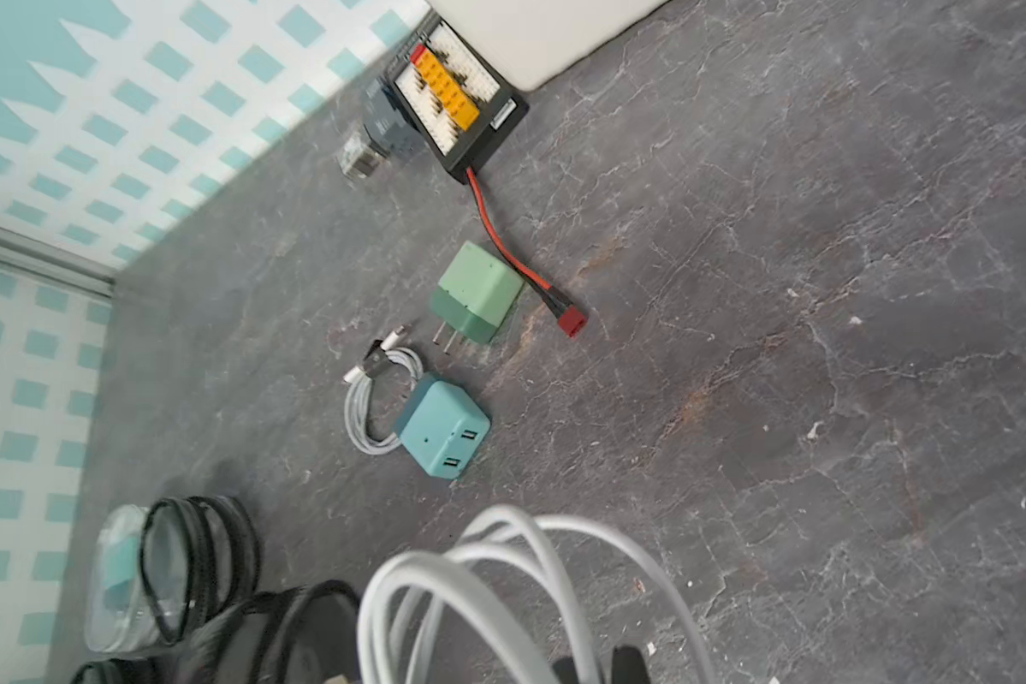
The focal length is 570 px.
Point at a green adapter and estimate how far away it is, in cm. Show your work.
Position in the image: (478, 288)
Edge pixels: (437, 283), (502, 320)
Size in pixels = sqrt((502 - 437)^2 + (320 - 283)^2) = 75 px
True size: about 4.5 cm
Distance from the camera = focal length * true size / size in pixels = 570 * 4.5 / 75 = 34.2 cm
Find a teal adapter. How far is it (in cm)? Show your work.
Position in the image: (444, 427)
Edge pixels: (405, 406), (475, 451)
Size in pixels = sqrt((475 - 405)^2 + (451 - 406)^2) = 83 px
True size: about 4.9 cm
Distance from the camera = focal length * true size / size in pixels = 570 * 4.9 / 83 = 33.7 cm
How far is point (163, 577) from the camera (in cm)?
41.9
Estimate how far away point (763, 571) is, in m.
0.239
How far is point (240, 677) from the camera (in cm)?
21.3
